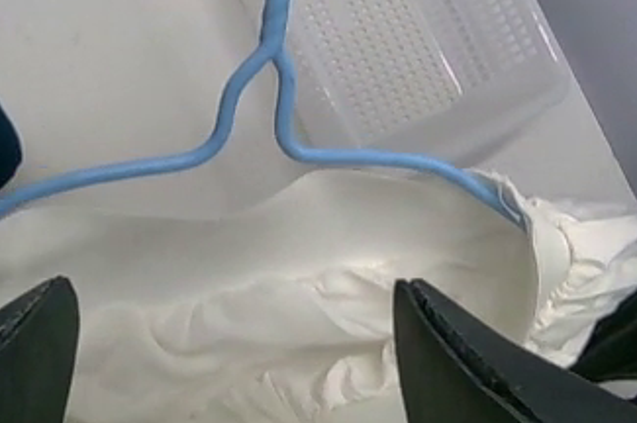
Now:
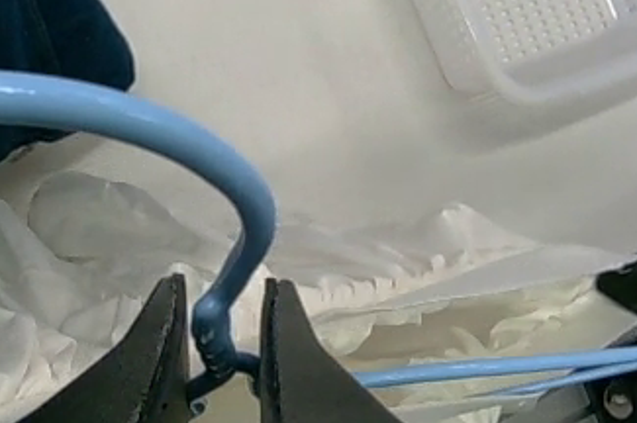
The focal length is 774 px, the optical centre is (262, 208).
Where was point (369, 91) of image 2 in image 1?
[248, 168]
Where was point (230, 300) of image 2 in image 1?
on the gripper
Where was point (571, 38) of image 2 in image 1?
[423, 112]
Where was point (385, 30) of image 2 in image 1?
[259, 111]
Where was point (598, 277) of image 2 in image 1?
moved
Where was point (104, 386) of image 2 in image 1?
on the gripper
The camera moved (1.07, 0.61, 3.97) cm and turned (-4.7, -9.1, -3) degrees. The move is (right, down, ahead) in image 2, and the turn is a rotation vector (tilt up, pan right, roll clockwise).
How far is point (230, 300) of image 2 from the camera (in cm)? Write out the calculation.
Same point in image 1: it moves with the camera, so can't triangulate
Estimated depth ≈ 12.8 cm
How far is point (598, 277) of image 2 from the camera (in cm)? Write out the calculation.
Same point in image 1: it moved, so can't triangulate
Estimated depth ≈ 31.9 cm
